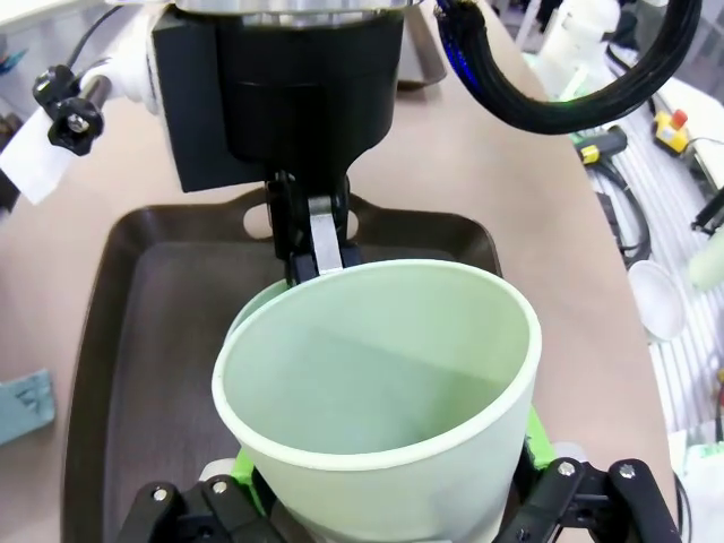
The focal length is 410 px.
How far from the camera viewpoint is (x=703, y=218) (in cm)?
48.3

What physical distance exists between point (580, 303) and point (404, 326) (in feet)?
0.828

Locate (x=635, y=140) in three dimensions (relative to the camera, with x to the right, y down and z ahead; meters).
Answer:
(0.589, -0.293, 0.714)

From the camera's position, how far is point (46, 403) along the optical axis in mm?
220

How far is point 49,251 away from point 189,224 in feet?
0.448

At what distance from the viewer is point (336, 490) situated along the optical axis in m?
0.071

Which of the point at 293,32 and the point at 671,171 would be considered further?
the point at 671,171

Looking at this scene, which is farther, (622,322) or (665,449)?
(622,322)

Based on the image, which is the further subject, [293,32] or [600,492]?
[293,32]

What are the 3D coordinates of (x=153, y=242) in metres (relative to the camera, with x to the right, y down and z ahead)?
(-0.159, -0.026, 0.288)

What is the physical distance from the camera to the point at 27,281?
262 mm

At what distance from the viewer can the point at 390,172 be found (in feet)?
1.175

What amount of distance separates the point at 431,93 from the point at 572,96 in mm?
441

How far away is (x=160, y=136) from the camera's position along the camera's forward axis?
35.3 cm

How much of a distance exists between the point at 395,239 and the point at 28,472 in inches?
12.80

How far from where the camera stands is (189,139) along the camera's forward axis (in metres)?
0.134

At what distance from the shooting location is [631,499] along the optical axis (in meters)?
0.070

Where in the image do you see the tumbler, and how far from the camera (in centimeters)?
(385, 384), 14.2 centimeters
